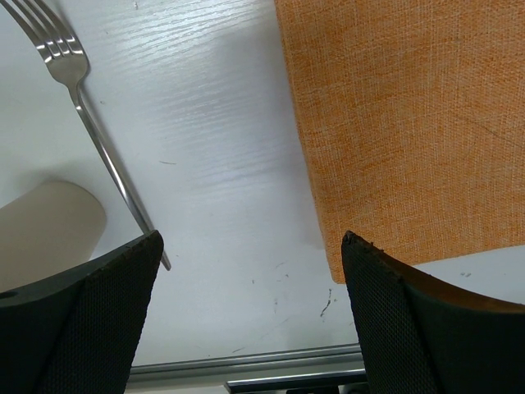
[request] What's the distance to the orange woven cloth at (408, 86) from the camera position?
[reply] 184 mm.
[request] What's the distance to the silver metal fork from the camera position?
[reply] 190 mm.
[request] how far left-right is the orange woven cloth relative to the hand
[reply] That's 90 mm right.
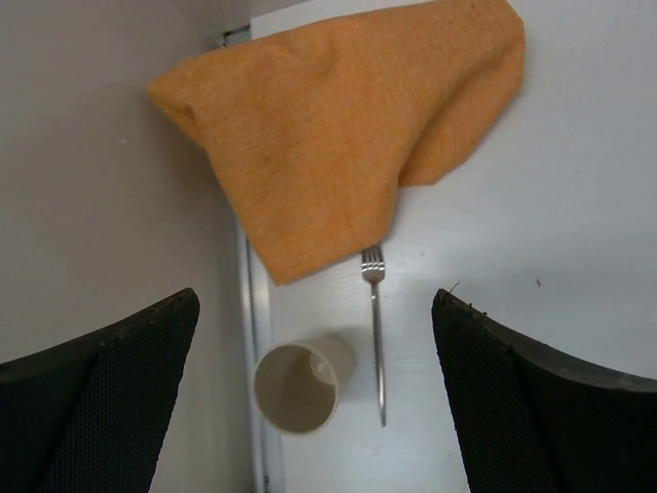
[request] What's the distance to the silver metal fork from the camera position?
[reply] 482 mm.
[request] What's the distance to the cloth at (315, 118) from the camera position?
[reply] 438 mm.
[request] how far left-right is the cup relative to the hand
[reply] That's 25 mm left.
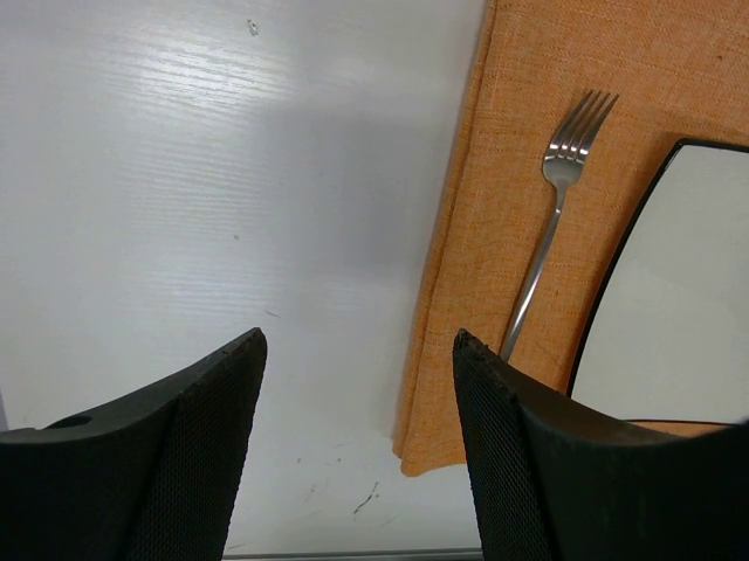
[request] What's the distance to the silver metal fork from the camera position?
[reply] 272 mm.
[request] What's the distance to the orange woven cloth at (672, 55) from the camera position?
[reply] 256 mm.
[request] how far left-right is the orange woven cloth relative to the hand
[reply] That's 172 mm right.
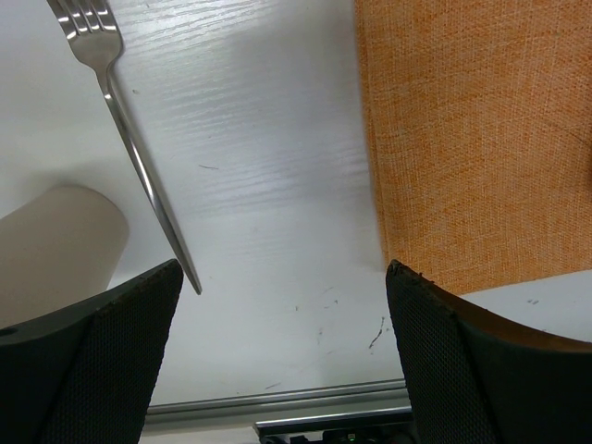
[request] What's the distance to the silver metal fork from the camera position?
[reply] 177 mm.
[request] What's the distance to the orange woven cloth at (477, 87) from the camera position?
[reply] 182 mm.
[request] how far left-right is the silver metal fork relative to the hand
[reply] That's 98 mm left.
